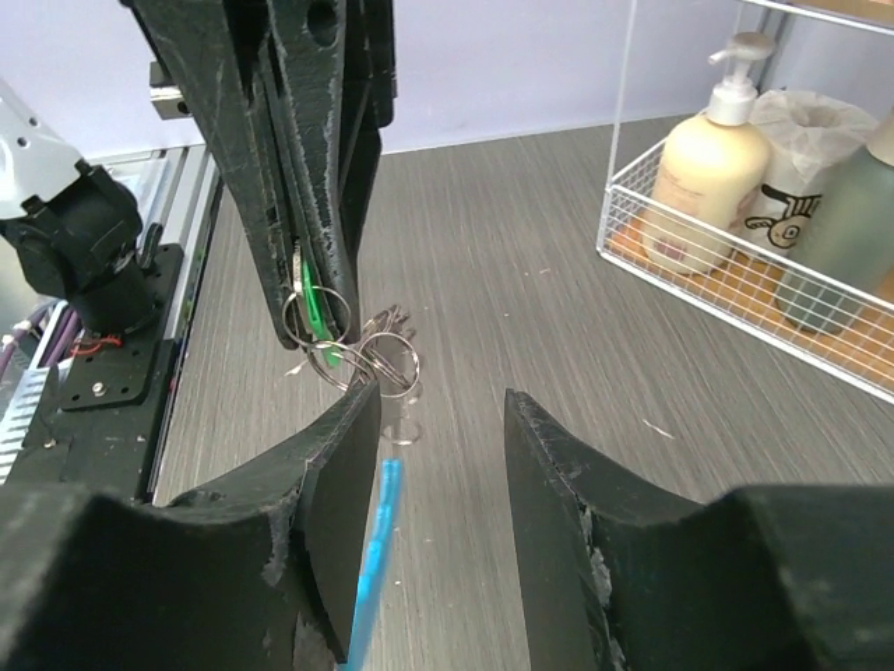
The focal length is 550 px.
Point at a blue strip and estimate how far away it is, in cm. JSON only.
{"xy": [373, 572], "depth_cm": 34.4}
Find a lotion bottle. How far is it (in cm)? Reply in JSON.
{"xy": [715, 160], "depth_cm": 40.6}
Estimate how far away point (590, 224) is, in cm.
56.1
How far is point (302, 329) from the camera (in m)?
0.151
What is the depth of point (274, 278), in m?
0.145
